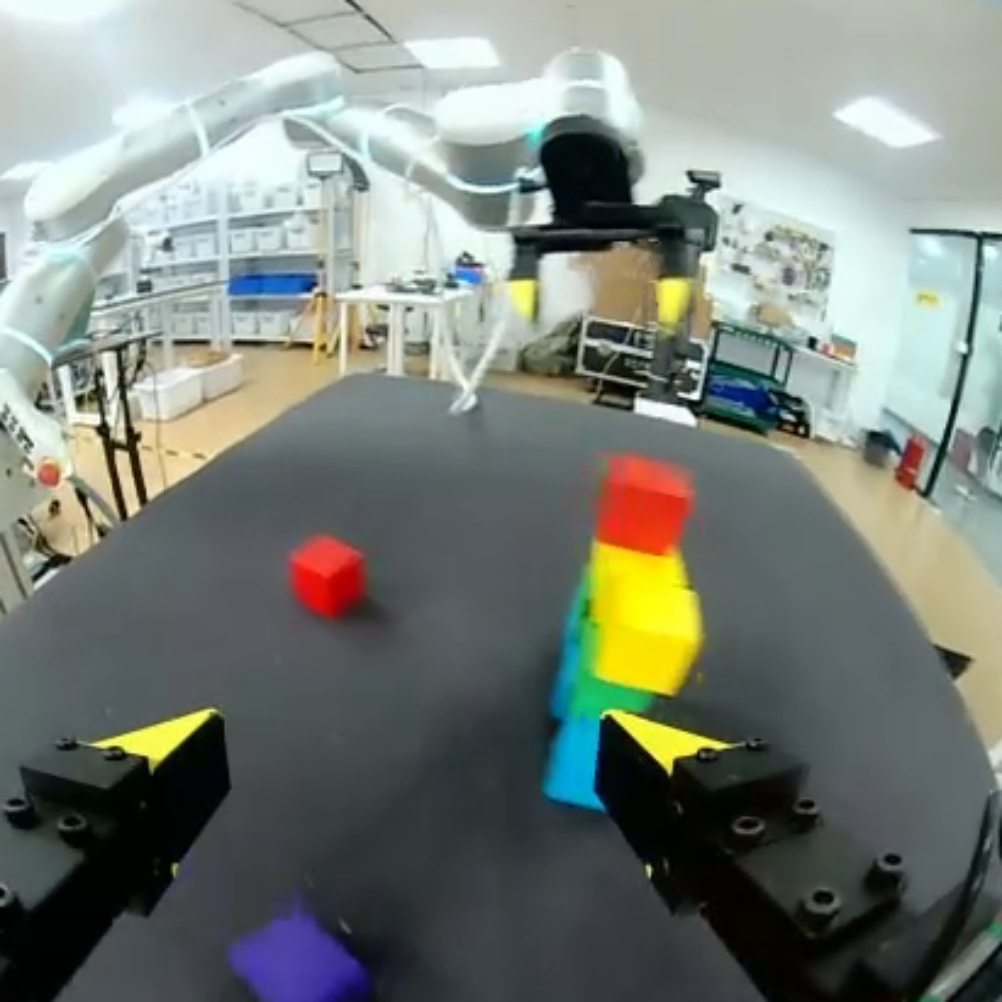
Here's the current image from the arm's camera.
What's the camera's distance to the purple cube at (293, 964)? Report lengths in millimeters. 106
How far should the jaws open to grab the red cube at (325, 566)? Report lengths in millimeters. 41
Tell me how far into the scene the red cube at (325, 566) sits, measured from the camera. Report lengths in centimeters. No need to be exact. 28
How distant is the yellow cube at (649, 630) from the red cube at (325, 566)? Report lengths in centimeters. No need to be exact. 18
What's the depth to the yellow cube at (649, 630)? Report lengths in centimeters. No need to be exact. 16
